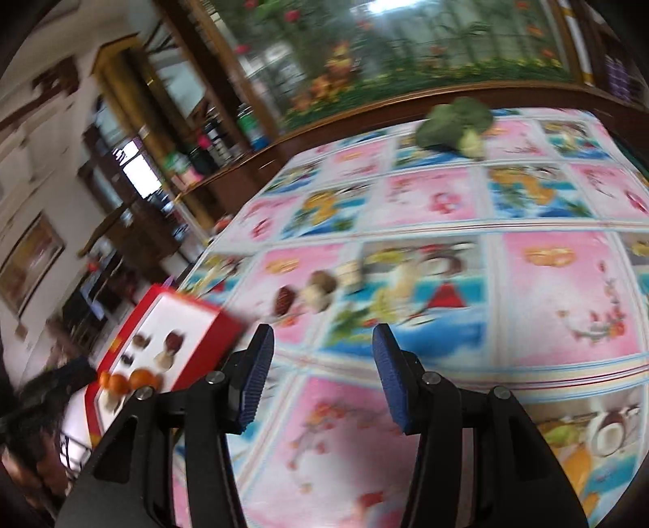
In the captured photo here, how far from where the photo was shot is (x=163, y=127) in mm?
1570

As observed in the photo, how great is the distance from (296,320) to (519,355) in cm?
18.7

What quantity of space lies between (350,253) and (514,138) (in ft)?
1.142

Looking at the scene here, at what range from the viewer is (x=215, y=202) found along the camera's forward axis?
2.052 m

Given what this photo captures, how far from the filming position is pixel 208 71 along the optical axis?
111.5 centimetres

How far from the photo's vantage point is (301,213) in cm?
38.5

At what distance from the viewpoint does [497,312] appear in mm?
143

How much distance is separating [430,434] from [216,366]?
21.6 cm

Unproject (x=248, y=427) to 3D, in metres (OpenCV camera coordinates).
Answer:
(-0.058, 0.126, 0.162)

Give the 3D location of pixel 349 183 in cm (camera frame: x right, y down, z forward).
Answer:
(4.5, -13.7, 38.8)

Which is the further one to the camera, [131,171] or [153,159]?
[131,171]

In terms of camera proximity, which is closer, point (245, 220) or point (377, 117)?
point (245, 220)

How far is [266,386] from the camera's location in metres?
0.186

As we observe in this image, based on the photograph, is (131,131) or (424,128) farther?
(131,131)

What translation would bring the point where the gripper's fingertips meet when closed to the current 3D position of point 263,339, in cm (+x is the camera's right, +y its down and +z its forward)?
(-2.6, -0.6, -2.6)

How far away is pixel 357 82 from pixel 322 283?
1.251 metres

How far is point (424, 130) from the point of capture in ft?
1.073

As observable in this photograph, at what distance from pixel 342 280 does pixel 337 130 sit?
1.192m

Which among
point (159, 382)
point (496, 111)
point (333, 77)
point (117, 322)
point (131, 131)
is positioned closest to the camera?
point (159, 382)

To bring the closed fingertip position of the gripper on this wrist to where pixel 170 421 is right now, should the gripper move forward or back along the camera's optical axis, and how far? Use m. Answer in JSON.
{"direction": "back", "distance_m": 0.070}

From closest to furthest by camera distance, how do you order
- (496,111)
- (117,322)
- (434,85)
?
(496,111) < (434,85) < (117,322)

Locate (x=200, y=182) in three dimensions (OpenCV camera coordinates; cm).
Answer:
(-90.3, -63.6, 162.2)

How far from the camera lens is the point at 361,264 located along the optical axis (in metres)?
0.243

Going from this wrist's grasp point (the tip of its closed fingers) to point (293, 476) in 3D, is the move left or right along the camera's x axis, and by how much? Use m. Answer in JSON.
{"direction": "left", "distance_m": 0.020}

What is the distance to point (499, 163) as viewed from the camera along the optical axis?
0.256 meters

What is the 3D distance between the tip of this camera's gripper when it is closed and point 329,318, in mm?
83

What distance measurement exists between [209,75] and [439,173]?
164.5 cm
